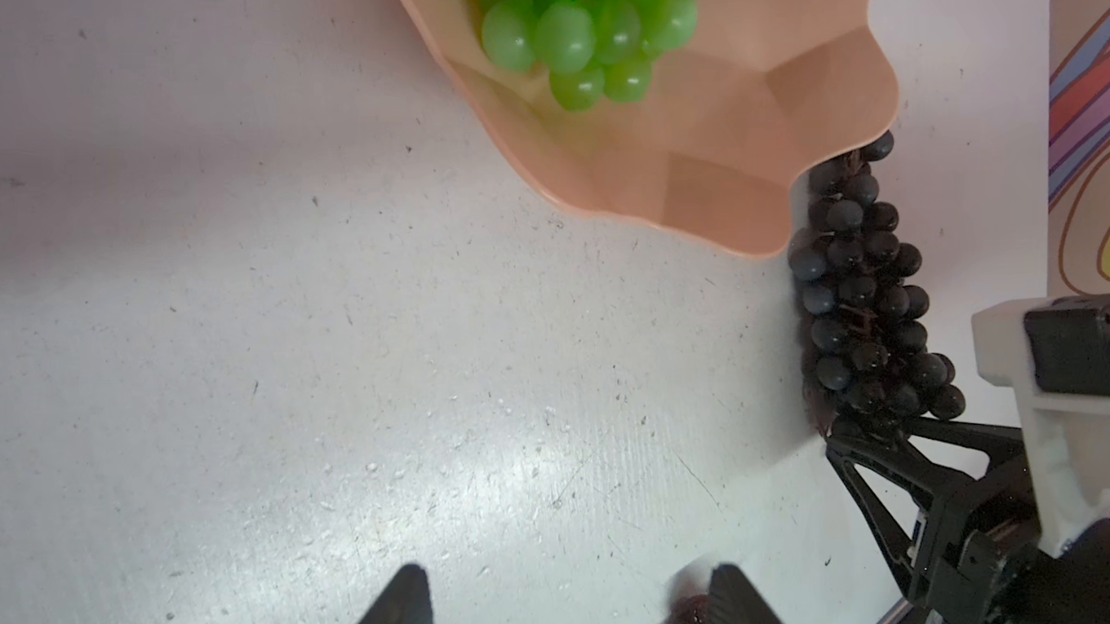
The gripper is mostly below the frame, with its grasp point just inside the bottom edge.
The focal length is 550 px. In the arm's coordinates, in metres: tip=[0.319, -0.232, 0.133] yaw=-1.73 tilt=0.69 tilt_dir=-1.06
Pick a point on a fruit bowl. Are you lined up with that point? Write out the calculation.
Fruit bowl: at (778, 91)
Where the gripper would land if lowered vertically: (375, 425)
Gap right in the image ≈ 0.168 m
Gap up in the image ≈ 0.124 m
Image right, in the arm's axes = (cos(yaw), sin(yaw)) = (cos(-1.73), sin(-1.73)) = (-0.159, -0.987)
Image up, in the arm's axes = (-sin(yaw), cos(yaw)) = (0.987, -0.159)
Move = gap right * image right + gap up * image up = 0.168 * (-0.159, -0.987) + 0.124 * (0.987, -0.159) = (0.096, -0.186) m
Target = tip + move = (0.319, -0.232) + (0.096, -0.186) = (0.415, -0.418) m
Distance to move = sqrt(0.096^2 + (-0.186)^2) = 0.209 m
Lined up (within 0.02 m)? 0.209 >= 0.02, so no
